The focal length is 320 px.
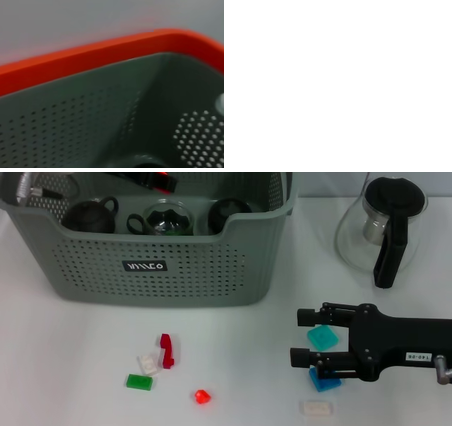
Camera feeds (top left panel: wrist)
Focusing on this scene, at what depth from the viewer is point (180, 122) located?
0.37 meters

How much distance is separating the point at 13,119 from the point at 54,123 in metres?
0.05

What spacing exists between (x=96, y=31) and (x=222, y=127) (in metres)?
0.17

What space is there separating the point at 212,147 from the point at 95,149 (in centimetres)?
13.5

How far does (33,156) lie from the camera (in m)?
0.32

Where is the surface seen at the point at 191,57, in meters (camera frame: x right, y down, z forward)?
(0.082, -0.028, 0.330)

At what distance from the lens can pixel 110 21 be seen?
11.22 inches

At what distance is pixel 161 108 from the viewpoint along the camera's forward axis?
1.223 ft

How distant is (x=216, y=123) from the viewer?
33.9 centimetres

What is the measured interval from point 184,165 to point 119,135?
9.1 centimetres

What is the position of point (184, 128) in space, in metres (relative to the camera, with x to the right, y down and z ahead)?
(0.085, 0.053, 0.375)

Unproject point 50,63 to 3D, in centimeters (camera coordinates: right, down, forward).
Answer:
(-5.0, -1.7, 26.0)

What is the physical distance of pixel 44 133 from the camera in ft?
1.01

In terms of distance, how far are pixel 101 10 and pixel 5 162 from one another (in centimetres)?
16.7

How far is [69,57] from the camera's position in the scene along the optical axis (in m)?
0.27

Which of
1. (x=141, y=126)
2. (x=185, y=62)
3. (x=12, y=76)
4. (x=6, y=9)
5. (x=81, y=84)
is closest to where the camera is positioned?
(x=6, y=9)

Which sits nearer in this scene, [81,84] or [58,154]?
[81,84]

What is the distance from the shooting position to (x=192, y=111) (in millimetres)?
356

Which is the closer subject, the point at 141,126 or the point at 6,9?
the point at 6,9

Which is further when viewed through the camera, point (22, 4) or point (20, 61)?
point (20, 61)

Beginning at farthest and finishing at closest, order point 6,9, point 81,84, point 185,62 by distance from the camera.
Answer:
point 185,62, point 81,84, point 6,9

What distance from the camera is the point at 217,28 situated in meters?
0.42

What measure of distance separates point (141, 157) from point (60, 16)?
0.25m
